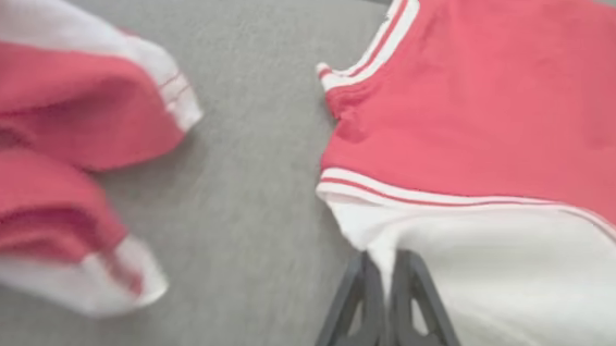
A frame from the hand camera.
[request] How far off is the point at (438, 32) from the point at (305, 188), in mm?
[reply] The distance of the point at (305, 188) from the point at (438, 32) is about 134 millimeters.
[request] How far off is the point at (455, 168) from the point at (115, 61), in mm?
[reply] The distance of the point at (115, 61) from the point at (455, 168) is about 124 millimeters.
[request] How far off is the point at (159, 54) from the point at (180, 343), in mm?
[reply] The distance of the point at (180, 343) from the point at (159, 54) is about 109 millimeters.
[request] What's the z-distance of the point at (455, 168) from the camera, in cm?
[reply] The estimated depth of the point at (455, 168) from the camera is 20.2 centimeters.
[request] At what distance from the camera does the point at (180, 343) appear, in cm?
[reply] The point at (180, 343) has a depth from the camera of 15.4 centimeters.
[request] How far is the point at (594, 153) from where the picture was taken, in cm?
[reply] From the lens, the point at (594, 153) is about 21.9 centimeters away.
